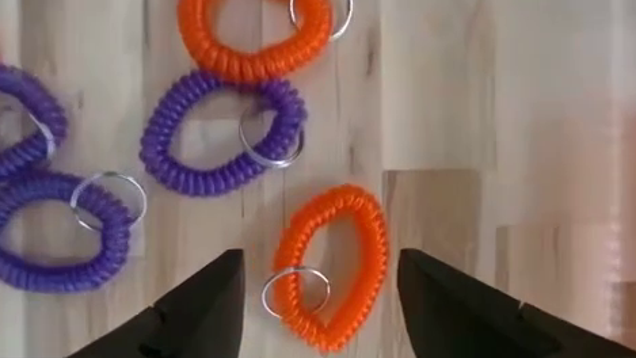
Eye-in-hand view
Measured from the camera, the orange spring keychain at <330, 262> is 0.161m away.
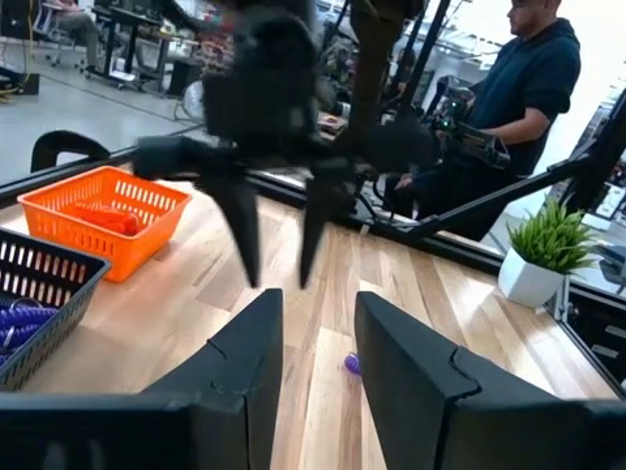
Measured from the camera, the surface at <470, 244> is 0.797m away.
